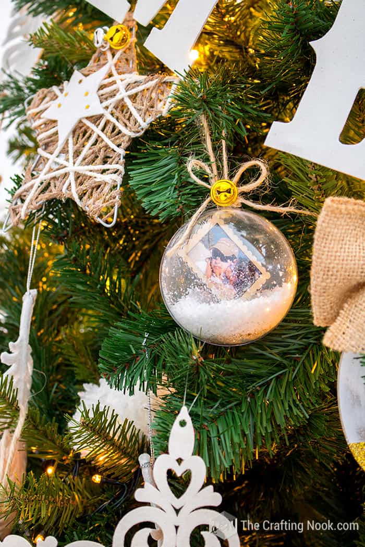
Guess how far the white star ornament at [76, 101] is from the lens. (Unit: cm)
It's 44.2 cm away.
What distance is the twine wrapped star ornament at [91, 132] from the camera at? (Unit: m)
The twine wrapped star ornament at [91, 132] sits about 0.436 m away.
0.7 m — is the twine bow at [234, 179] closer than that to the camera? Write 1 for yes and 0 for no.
1
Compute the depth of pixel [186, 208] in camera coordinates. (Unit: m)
Around 0.408 m.
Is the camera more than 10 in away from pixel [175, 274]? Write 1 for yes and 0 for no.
1
